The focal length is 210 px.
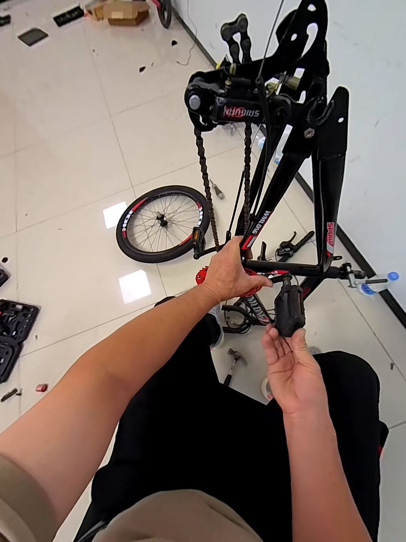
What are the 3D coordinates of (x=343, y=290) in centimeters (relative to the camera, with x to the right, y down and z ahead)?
(62.6, 8.8, 95.4)

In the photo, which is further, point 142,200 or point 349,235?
point 142,200

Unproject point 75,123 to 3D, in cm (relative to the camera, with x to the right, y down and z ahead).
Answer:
(-114.3, -132.2, 192.3)

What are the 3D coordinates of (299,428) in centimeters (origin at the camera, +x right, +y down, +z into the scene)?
(14.0, 22.9, 31.1)

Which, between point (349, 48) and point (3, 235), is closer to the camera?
point (349, 48)

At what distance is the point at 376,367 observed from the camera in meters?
0.870

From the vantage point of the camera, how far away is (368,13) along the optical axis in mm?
625

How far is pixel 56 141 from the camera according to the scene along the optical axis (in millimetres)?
1871

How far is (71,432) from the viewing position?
0.645 feet

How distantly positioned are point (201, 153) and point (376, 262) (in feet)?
3.300

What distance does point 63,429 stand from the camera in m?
0.194

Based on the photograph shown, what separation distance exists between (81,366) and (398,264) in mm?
1093

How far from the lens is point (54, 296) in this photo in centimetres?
115.9

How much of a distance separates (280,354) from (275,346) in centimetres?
2.2

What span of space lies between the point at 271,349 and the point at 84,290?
1087 mm

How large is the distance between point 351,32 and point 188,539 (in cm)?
126.7

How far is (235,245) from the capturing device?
1.361ft

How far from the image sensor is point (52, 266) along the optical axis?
1237mm

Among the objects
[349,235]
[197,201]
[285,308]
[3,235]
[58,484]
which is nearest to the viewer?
[58,484]

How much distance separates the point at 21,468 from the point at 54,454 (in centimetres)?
2.1

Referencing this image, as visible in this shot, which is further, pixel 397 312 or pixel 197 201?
pixel 197 201

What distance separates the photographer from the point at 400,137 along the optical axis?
0.687 metres

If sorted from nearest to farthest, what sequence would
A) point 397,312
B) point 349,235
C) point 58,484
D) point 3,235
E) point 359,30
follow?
point 58,484, point 359,30, point 397,312, point 349,235, point 3,235
